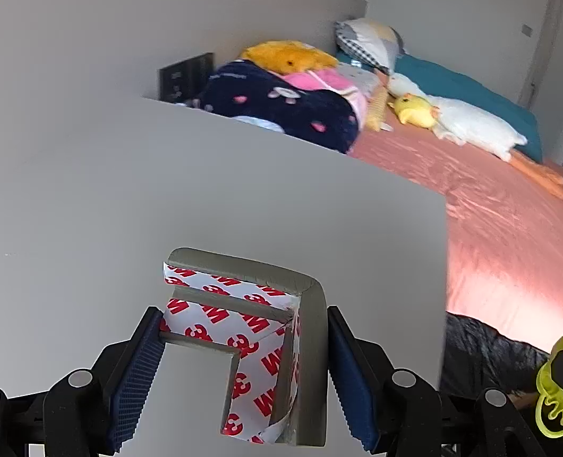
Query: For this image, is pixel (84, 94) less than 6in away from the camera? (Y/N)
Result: N.
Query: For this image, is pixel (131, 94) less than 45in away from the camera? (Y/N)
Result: Y.
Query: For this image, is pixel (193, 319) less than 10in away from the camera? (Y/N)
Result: Y.
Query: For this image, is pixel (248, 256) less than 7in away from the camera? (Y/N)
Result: N.
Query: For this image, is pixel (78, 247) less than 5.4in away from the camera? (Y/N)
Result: N.
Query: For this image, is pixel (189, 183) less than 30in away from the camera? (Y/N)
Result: Y.
